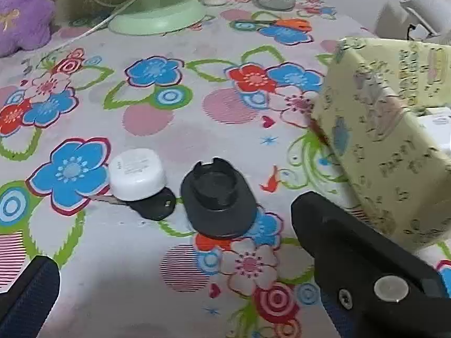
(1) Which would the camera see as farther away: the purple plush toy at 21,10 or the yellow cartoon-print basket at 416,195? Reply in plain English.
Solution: Of the purple plush toy at 21,10 and the yellow cartoon-print basket at 416,195, the one farther from the camera is the purple plush toy.
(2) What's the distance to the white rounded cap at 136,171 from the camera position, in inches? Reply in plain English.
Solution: The white rounded cap at 136,171 sits 9.6 inches from the camera.
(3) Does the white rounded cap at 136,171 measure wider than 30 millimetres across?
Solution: Yes.
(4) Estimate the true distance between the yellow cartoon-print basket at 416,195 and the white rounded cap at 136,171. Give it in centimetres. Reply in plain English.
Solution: Measured point to point, the yellow cartoon-print basket at 416,195 and the white rounded cap at 136,171 are 19.7 centimetres apart.
